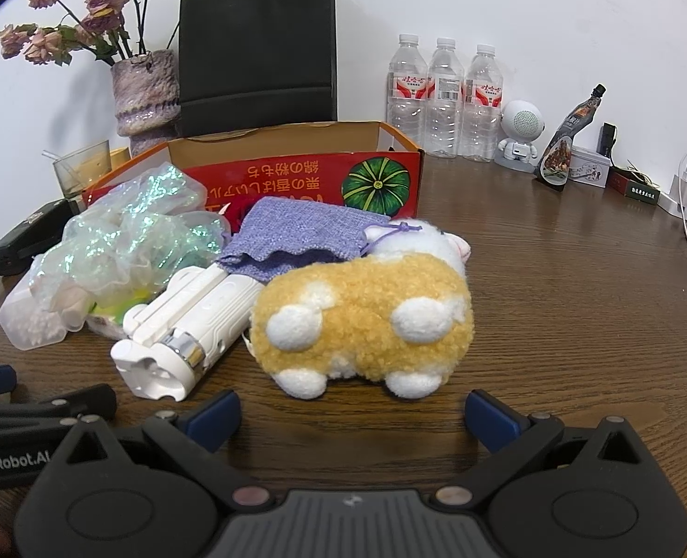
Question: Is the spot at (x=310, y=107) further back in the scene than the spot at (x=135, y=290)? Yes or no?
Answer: yes

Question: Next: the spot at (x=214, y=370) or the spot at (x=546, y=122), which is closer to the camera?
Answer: the spot at (x=214, y=370)

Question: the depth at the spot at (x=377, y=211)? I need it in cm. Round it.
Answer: about 30 centimeters

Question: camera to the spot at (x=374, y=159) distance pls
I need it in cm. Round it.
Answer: about 27 centimeters

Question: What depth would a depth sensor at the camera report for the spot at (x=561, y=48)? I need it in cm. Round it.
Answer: about 46 centimeters

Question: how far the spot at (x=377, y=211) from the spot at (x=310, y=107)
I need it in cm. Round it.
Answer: about 28 centimeters

